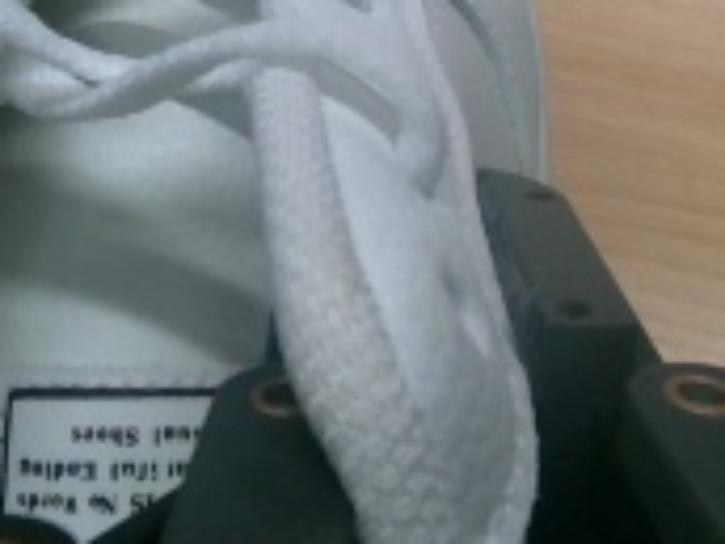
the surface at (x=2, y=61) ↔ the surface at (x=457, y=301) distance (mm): 52
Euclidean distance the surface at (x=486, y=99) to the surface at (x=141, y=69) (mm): 57
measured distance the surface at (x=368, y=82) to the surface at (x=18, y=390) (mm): 49
